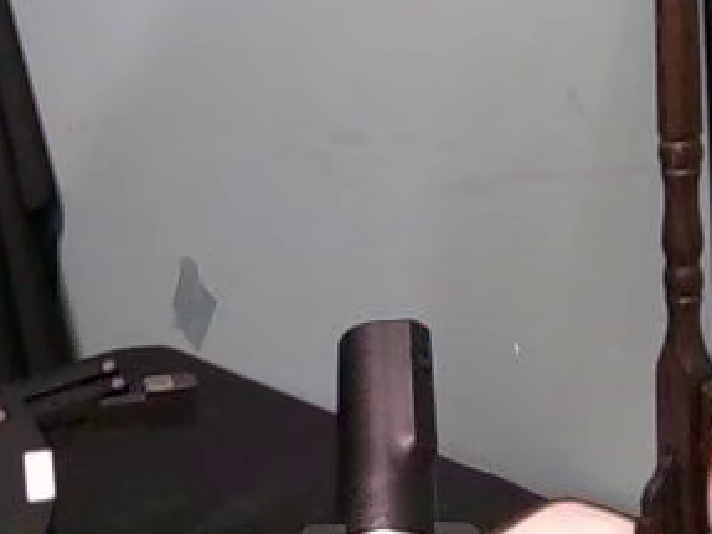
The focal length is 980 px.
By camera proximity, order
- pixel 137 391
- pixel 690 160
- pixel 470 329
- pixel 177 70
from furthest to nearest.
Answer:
pixel 177 70
pixel 470 329
pixel 137 391
pixel 690 160

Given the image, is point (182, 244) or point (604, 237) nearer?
point (604, 237)

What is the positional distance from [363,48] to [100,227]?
0.39 metres

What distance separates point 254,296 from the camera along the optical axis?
69.6 cm

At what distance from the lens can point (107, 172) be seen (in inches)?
32.44

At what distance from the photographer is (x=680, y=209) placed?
295mm

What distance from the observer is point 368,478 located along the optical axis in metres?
0.16

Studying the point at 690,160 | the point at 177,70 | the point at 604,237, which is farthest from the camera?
the point at 177,70

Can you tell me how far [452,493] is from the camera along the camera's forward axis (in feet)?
1.72

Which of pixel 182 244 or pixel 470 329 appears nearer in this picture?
pixel 470 329

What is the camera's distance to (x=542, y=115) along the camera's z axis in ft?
1.52

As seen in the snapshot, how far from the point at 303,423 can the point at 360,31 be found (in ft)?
0.82

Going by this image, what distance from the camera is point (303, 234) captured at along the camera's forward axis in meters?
0.63

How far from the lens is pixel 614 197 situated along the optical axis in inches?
17.49

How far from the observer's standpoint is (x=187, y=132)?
2.332ft

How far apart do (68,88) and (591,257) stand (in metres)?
0.54

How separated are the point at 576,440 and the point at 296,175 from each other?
0.24 metres

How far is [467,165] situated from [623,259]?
10.2 cm

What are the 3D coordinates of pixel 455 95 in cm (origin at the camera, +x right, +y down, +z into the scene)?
(5.1, -8.9, 50.5)

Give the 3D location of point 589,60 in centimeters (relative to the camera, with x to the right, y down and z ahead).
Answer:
(10.4, -9.2, 43.7)

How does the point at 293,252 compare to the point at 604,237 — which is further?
the point at 293,252

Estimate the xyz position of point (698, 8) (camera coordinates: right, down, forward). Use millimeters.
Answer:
(97, -74, 277)

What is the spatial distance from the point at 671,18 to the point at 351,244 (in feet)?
1.10
